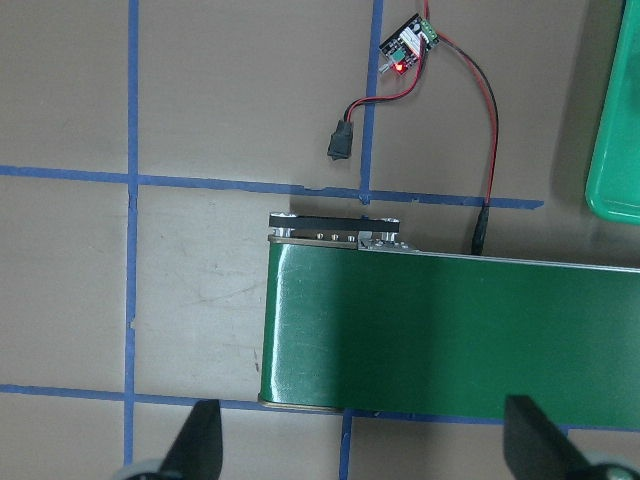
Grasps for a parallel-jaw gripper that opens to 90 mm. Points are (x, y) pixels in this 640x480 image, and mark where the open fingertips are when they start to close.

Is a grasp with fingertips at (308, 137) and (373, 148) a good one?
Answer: Yes

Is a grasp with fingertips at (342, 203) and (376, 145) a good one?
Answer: No

